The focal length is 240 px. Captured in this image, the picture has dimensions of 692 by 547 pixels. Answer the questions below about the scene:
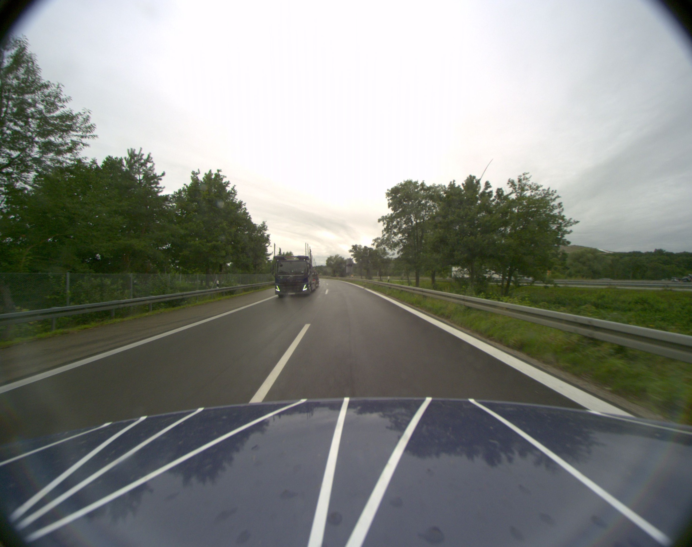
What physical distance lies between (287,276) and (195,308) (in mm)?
5817

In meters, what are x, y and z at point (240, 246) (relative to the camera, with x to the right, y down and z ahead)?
(-11.99, -3.26, 27.17)

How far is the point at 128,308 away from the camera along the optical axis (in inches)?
397

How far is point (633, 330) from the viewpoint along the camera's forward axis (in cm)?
2077

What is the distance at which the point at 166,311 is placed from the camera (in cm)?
1273

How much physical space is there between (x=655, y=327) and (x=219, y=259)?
3845 cm

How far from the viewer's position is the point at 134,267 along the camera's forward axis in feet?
51.1

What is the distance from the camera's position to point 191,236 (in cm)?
2343

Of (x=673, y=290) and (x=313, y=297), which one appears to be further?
(x=673, y=290)

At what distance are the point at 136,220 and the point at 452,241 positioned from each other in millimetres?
20081

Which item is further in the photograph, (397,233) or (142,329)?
(397,233)

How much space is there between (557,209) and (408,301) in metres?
13.2

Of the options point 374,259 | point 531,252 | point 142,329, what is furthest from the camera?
point 374,259

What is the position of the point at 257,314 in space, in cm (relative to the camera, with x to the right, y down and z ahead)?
(-402, 170, 1089)

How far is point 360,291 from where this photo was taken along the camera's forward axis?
912 inches

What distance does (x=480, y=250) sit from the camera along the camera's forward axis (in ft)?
46.3

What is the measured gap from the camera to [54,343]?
6982 millimetres

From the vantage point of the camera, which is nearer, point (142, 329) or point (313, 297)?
point (142, 329)

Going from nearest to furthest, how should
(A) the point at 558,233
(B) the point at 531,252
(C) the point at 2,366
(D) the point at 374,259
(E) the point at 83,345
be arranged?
(C) the point at 2,366, (E) the point at 83,345, (B) the point at 531,252, (A) the point at 558,233, (D) the point at 374,259

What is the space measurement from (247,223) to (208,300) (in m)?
16.1

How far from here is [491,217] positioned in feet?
50.3

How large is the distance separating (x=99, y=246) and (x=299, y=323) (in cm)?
1129

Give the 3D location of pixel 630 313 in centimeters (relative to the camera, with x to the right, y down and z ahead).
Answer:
(2673, 350, 2291)
